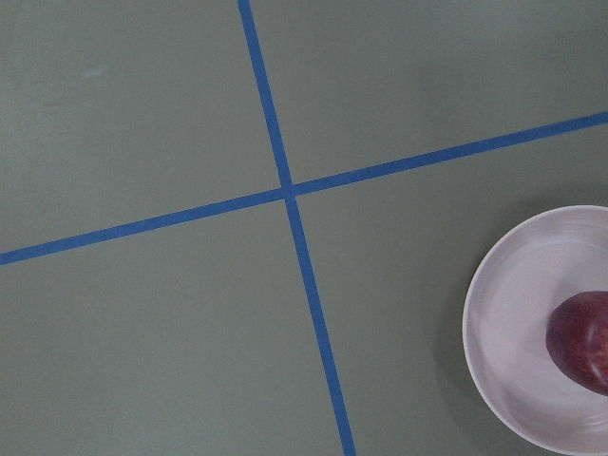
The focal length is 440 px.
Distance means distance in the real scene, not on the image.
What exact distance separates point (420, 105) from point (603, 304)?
21.1 centimetres

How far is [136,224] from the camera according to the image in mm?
386

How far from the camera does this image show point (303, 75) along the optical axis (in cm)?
38.9

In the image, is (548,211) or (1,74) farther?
(1,74)

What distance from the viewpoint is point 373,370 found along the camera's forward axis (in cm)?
38.0

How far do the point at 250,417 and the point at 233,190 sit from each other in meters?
0.197

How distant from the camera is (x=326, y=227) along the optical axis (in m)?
0.385

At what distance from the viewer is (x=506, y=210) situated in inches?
15.08

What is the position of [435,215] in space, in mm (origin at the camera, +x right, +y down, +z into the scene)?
(114, -13, 384)

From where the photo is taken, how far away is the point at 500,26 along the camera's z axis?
0.388 metres

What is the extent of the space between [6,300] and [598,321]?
1.565 feet

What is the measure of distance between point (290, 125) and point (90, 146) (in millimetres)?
177

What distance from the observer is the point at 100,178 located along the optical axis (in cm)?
38.8

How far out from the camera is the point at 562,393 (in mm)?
369

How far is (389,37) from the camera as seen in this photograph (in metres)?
0.389

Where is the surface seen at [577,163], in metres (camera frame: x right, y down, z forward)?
(0.238, -0.058, 0.383)

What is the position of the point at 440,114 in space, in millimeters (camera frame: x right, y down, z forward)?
(119, -101, 386)

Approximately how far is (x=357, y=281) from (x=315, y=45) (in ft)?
0.694

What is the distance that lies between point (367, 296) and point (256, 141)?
0.167 metres

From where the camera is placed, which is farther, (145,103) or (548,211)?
(145,103)
